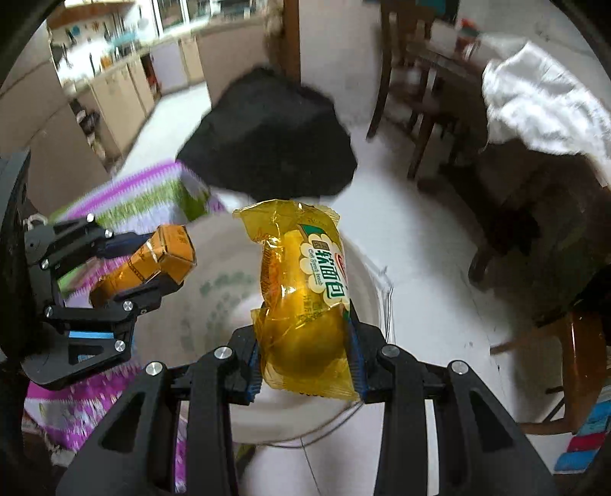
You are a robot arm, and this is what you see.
Query: What's the distance from my viewpoint to the surface at x=200, y=135?
A) 2.240 meters
B) 1.046 meters
Result: B
Query: How far is it from the surface at x=254, y=282 over to the surface at x=247, y=247?
A) 0.031 meters
B) 0.055 meters
C) 0.097 meters
Result: C
Query: 0.6 meters — is the surface at x=254, y=282 closer than that to the camera?
A) No
B) Yes
Result: B
Query: Estimate the distance from the camera to the surface at x=467, y=161.
A) 0.620 meters
B) 1.027 meters
C) 1.699 meters
D) 0.375 meters
Result: B
Query: What's the depth of the surface at x=472, y=275 in this frame?
A) 3.234 meters
B) 0.382 meters
C) 0.778 meters
D) 1.586 meters
Result: C
Query: I want to know how far the surface at x=247, y=247 is from the camera.
A) 0.637 meters
B) 1.356 meters
C) 2.885 meters
D) 0.299 meters
Result: D
Query: Of the surface at x=450, y=298 and the surface at x=149, y=380, which one is farther from the camera?
A) the surface at x=149, y=380
B) the surface at x=450, y=298
Result: B
